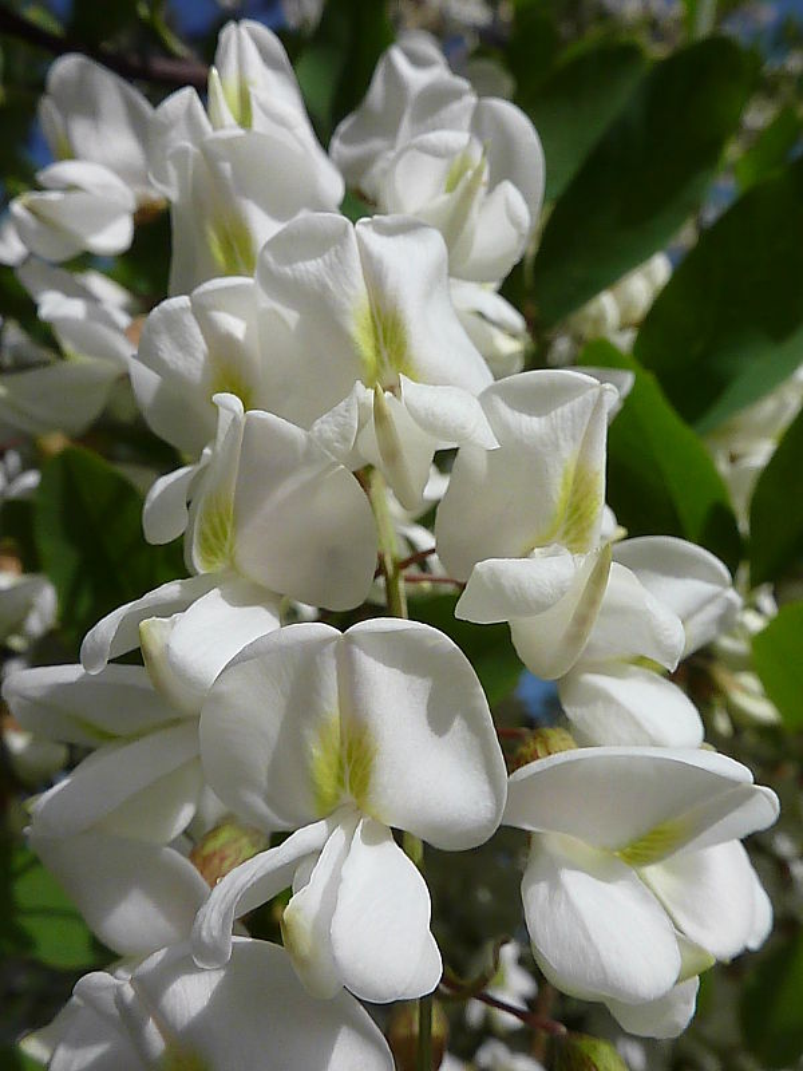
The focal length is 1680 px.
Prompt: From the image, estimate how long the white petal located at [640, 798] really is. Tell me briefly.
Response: The longest visible dimension of the white petal located at [640, 798] is 1.6 cm.

